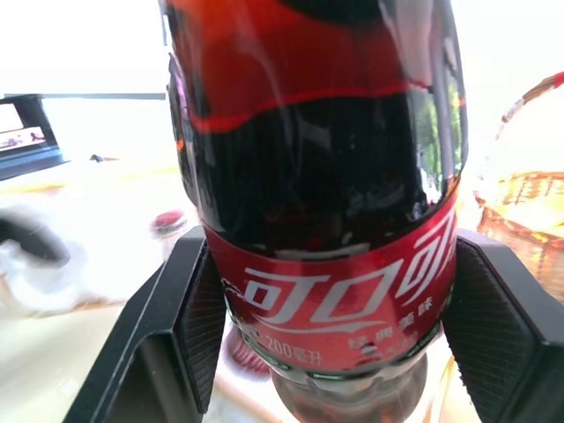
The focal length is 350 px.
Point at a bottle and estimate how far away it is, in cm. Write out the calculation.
Pixel: (333, 291)
Edge pixels: (198, 212), (454, 208)
Span in pixels = √((454 - 198)² + (212 - 208)²) = 256 px
Real span ≈ 4.3 cm
Depth = focal length × real span / span in pixels = 350 × 4.3 / 256 = 5.9 cm
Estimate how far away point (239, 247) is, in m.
0.058
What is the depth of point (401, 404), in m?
0.084
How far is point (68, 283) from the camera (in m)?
0.408
